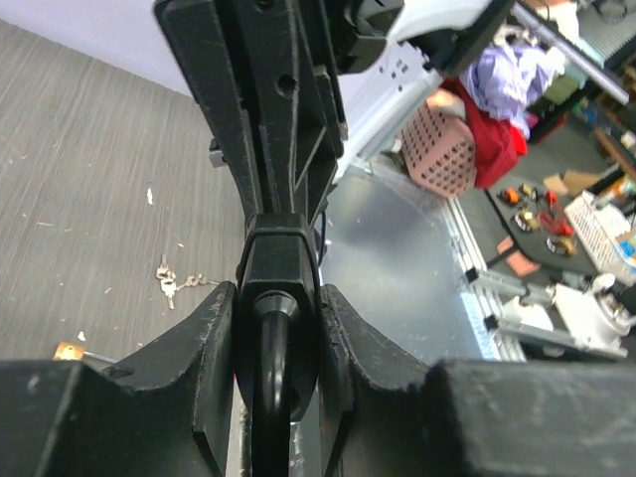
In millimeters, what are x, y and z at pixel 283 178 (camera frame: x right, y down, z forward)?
(-15, -25, 179)

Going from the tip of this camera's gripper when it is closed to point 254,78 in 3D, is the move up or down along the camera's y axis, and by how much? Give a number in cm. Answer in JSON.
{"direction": "up", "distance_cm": 8.5}

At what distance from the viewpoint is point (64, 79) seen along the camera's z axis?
648 mm

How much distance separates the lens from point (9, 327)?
0.41 m

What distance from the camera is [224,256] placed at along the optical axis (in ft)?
2.02

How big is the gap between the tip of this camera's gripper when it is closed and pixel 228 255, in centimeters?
48.5

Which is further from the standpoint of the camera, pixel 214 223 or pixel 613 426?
pixel 214 223

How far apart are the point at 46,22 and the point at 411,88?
607 mm

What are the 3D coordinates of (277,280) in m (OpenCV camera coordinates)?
(-0.011, 0.011, 0.115)

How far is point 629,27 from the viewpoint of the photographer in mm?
4467

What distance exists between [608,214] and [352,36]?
1.56 m

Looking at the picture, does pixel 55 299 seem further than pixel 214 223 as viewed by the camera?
No

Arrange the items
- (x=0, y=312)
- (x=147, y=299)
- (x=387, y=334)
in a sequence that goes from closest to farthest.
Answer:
(x=0, y=312)
(x=147, y=299)
(x=387, y=334)

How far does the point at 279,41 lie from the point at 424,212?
876mm

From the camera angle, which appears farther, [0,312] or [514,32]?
[514,32]

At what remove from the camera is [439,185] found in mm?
1033

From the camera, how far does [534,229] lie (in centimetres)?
131.3

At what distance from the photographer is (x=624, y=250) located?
1.41 meters

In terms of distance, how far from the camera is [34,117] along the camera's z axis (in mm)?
572

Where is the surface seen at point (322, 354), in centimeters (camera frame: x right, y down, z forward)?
(0.1, 3.0, 11.1)

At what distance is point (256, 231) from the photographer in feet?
0.47

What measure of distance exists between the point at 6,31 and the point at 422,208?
33.99 inches

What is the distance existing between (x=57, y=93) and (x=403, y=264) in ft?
2.17

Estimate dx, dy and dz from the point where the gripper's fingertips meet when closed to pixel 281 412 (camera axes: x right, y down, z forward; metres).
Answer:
(0.008, 0.019, -0.057)

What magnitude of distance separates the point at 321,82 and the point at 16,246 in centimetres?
43.6

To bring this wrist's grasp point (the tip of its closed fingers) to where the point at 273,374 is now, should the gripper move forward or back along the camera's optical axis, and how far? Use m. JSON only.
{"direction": "back", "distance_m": 0.053}

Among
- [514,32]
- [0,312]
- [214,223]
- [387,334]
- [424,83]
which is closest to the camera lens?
[0,312]
